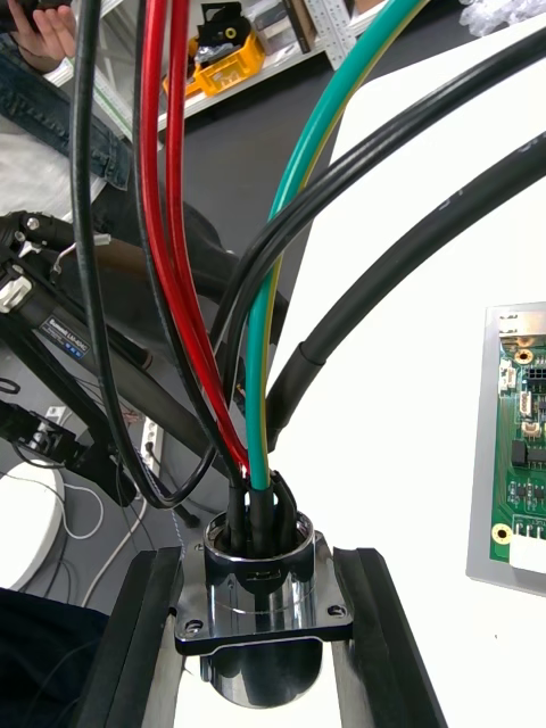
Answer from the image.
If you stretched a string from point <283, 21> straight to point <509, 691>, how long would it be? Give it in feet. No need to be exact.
9 ft
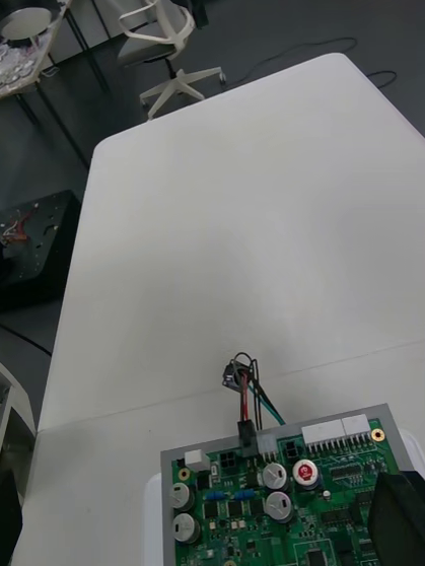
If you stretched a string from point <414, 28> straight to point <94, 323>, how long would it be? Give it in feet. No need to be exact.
10 ft
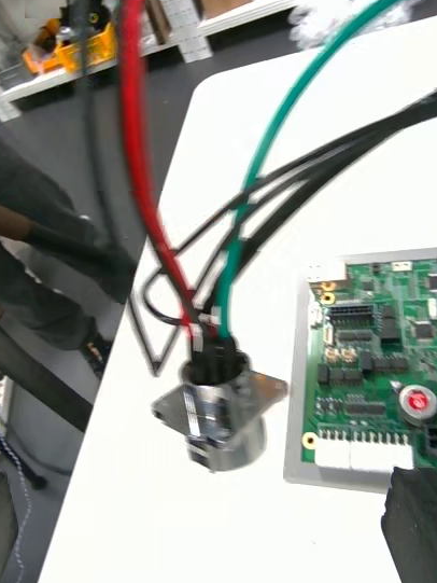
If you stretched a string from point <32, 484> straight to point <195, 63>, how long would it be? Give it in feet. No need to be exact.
7 ft
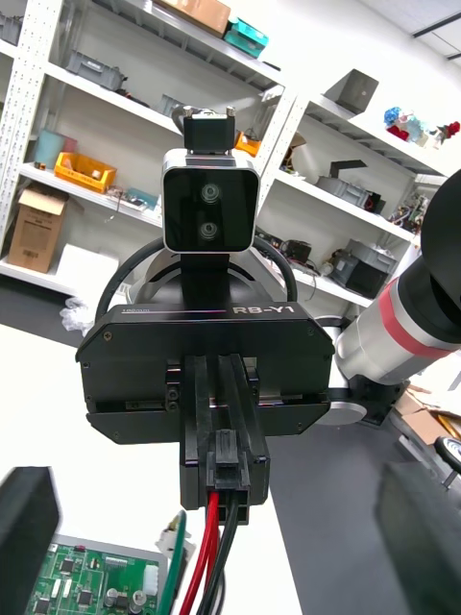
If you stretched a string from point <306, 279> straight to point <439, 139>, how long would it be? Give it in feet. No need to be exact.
4 ft
